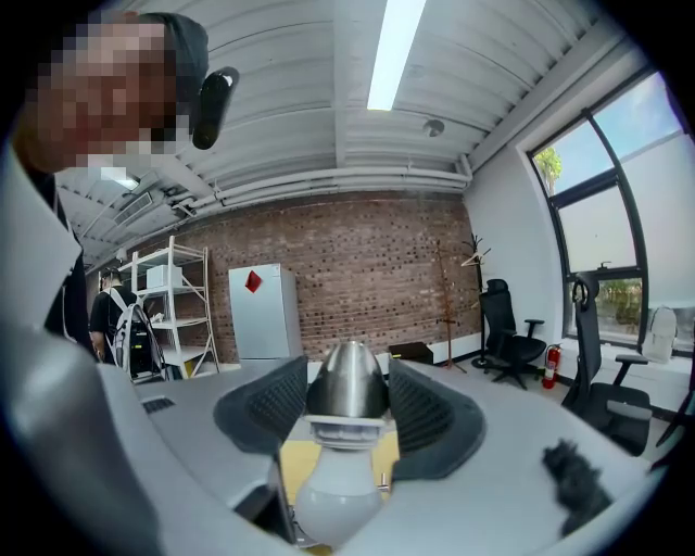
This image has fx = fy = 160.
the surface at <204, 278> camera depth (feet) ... 5.9
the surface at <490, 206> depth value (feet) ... 5.7
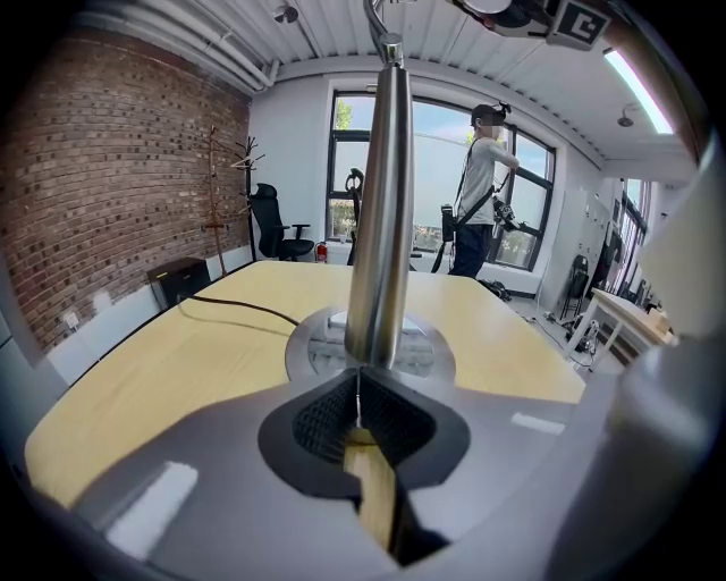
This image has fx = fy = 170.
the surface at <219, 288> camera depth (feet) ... 0.9
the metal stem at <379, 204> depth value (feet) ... 0.3
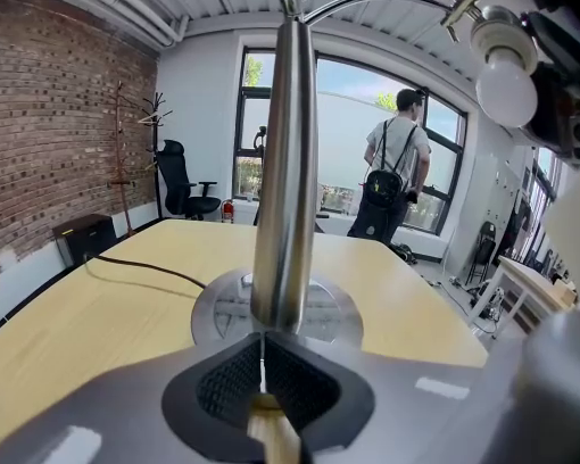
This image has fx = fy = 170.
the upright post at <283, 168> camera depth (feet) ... 0.3
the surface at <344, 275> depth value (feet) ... 0.9
